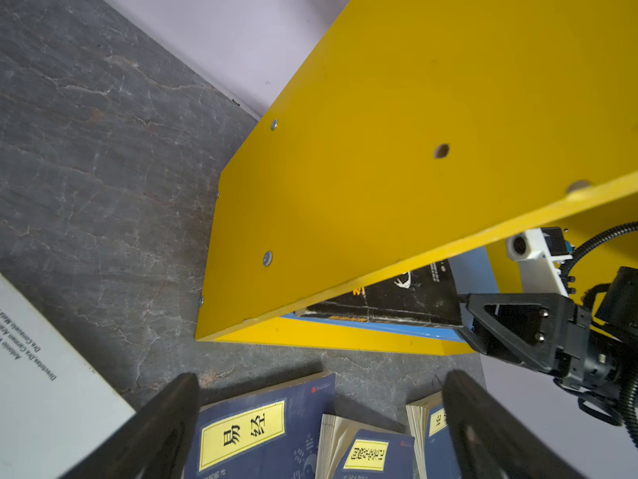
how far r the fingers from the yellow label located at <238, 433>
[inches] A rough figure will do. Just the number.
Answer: 9
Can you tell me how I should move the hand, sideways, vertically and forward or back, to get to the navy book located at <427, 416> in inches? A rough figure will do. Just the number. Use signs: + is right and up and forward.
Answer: 7, -13, 8
